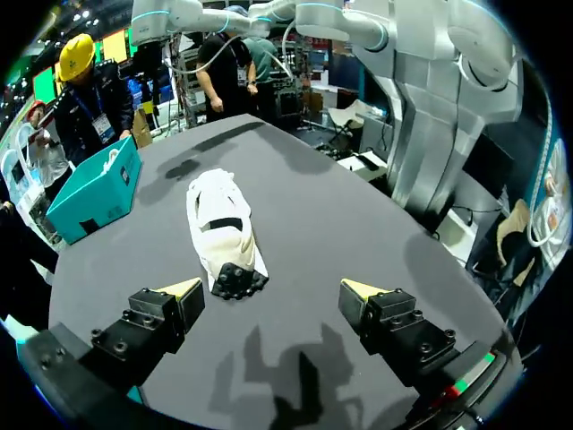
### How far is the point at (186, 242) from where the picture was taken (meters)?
about 0.337 meters

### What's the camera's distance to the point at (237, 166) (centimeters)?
about 53.7 centimeters

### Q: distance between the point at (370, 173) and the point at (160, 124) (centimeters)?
about 524.0 centimeters

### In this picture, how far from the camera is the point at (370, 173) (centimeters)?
about 89.8 centimeters

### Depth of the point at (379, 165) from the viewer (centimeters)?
about 96.0 centimeters

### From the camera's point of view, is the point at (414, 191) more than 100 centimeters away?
nope

